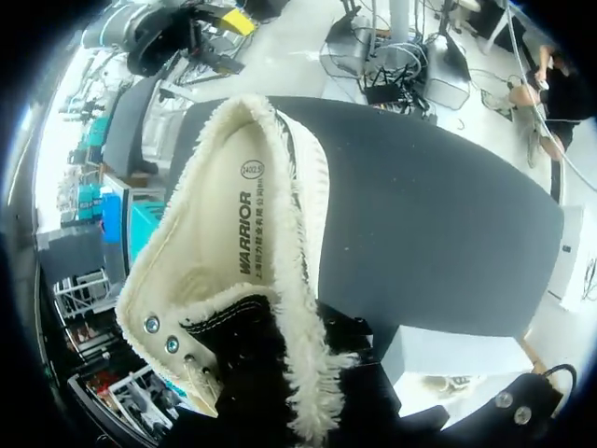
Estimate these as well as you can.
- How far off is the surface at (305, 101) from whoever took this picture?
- approx. 353 millimeters
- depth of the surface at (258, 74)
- approx. 1126 millimeters
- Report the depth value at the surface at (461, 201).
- approx. 277 millimeters
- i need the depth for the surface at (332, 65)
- approx. 776 millimeters
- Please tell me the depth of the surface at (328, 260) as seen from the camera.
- approx. 378 millimeters
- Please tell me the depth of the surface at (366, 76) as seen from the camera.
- approx. 808 millimeters
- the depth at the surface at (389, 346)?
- approx. 351 millimeters
